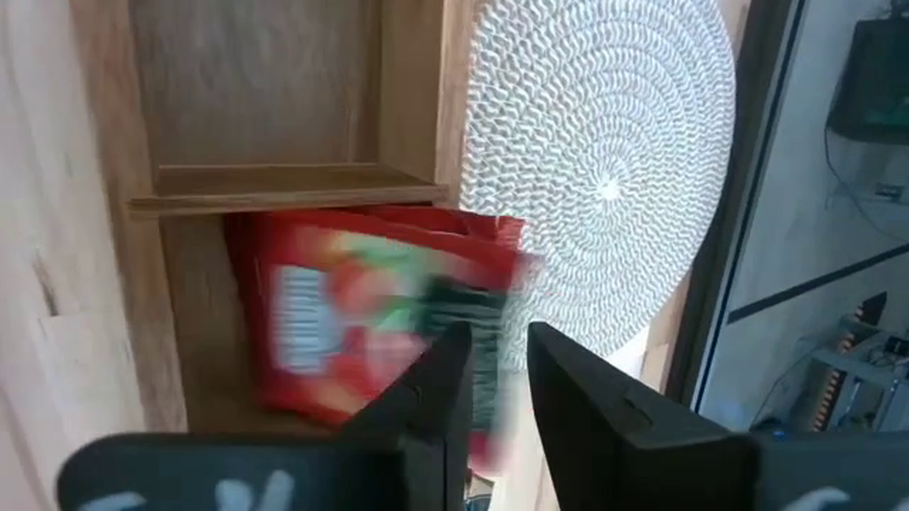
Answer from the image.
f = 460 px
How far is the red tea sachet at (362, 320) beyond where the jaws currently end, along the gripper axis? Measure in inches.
0.3 in in the pointing direction.
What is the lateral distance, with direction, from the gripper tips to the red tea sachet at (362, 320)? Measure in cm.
About 3.4 cm to the left.
